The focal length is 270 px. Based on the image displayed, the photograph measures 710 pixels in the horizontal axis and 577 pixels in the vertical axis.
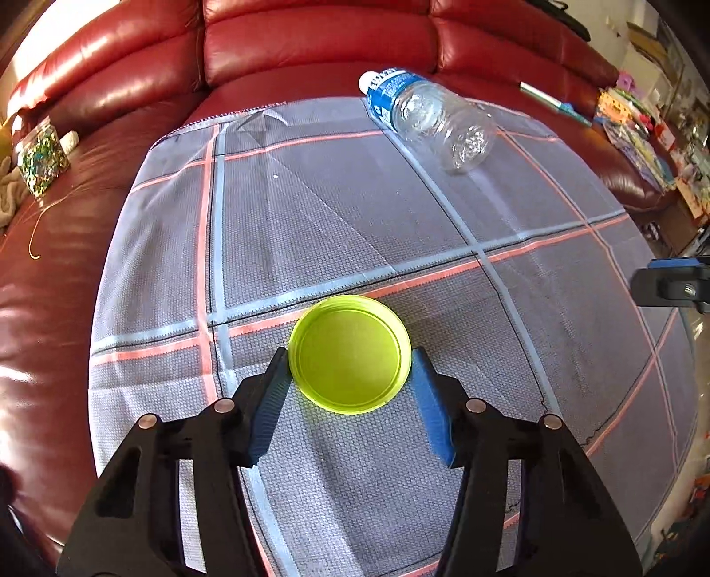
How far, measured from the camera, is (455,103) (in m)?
0.16

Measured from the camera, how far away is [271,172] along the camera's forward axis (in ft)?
0.64

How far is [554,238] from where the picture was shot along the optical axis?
17.7cm

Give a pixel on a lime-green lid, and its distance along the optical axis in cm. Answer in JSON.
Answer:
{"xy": [350, 355], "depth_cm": 12.2}

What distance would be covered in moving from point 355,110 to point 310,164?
11.4 cm

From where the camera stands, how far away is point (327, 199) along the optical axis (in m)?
0.18

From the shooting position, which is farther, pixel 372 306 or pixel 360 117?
pixel 360 117

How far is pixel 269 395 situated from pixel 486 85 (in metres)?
0.94

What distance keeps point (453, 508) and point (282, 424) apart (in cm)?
9.1

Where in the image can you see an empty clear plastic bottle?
[435, 119]

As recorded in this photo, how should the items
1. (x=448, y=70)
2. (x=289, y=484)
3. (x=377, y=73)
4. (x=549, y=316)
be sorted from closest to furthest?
(x=289, y=484), (x=549, y=316), (x=377, y=73), (x=448, y=70)

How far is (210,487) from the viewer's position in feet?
0.15

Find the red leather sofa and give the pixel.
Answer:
(111, 66)

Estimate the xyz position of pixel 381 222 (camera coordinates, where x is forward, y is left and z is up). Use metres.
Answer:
(0.170, -0.020, 0.041)

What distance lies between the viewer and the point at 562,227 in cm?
18.5

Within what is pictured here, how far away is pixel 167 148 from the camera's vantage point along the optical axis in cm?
21.6

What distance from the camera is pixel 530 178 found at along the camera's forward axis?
217 mm

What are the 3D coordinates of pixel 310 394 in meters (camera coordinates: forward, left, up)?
(0.112, 0.018, -0.047)

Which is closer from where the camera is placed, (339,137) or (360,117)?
(339,137)

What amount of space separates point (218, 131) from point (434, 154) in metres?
0.21

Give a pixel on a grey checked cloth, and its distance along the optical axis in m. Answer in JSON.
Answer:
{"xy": [333, 213], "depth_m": 0.172}
